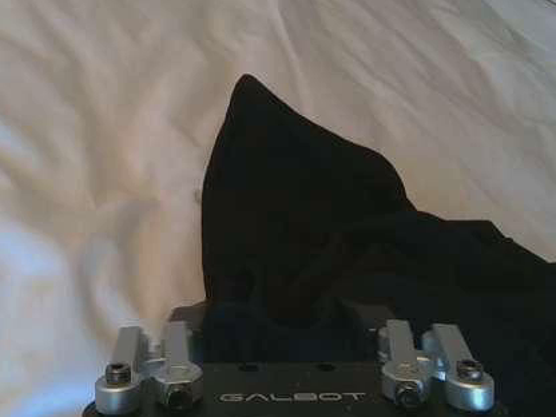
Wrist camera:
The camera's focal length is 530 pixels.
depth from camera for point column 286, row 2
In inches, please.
23.6
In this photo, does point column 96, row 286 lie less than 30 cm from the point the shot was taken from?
Yep
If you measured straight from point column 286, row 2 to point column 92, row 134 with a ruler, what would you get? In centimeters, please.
35.9
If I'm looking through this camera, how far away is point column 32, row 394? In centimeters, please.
19.9
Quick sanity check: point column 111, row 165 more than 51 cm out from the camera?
Nope
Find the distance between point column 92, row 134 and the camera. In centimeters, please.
32.4
